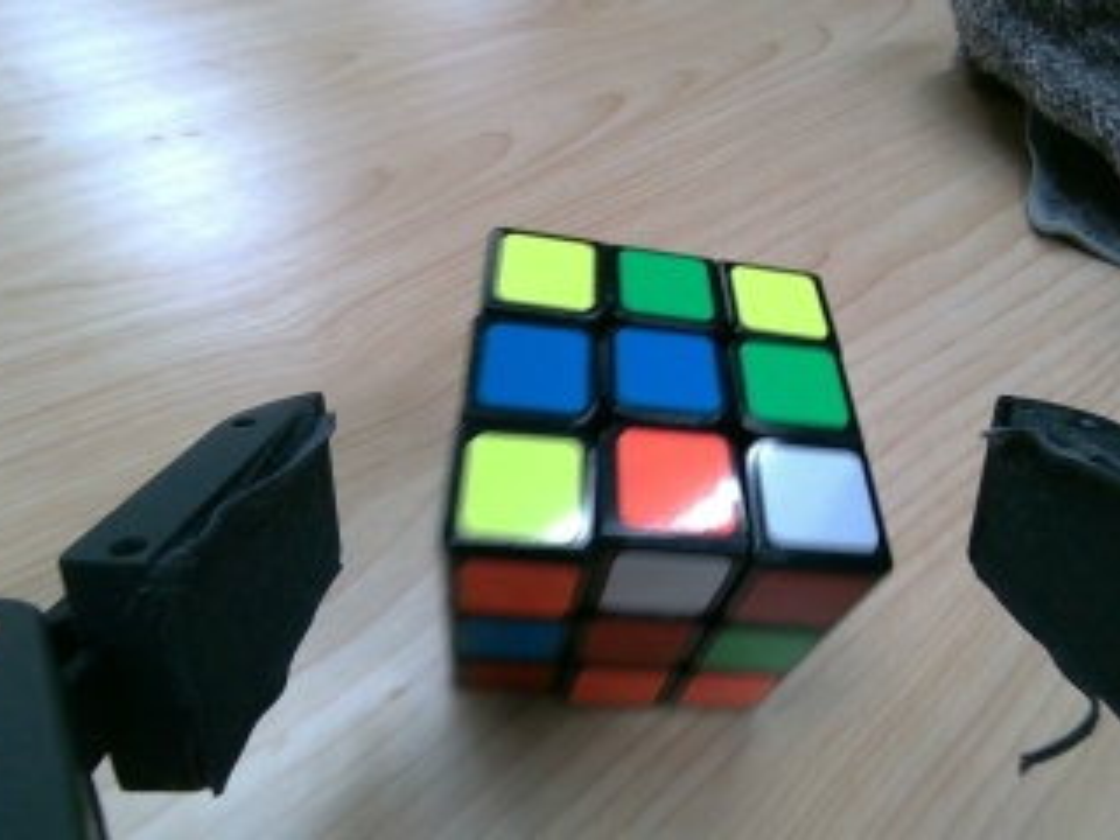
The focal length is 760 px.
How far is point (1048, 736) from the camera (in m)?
0.142
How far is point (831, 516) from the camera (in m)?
0.094
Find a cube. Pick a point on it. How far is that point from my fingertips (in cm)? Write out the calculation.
Where the fingertips would meet: at (641, 470), depth ≈ 11.4 cm
Cube: at (659, 456), depth ≈ 8.9 cm
Ahead = object depth - fingertip depth = 8.9 - 11.4 = -2.5 cm
Right of the fingertips ≈ 0.0 cm
Down from the fingertips ≈ -0.3 cm
Distance = sqrt(ahead^2 + right^2 + down^2) = sqrt((-2.5)^2 + 0.0^2 + (-0.3)^2) = 2.5 cm
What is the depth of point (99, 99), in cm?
22.1
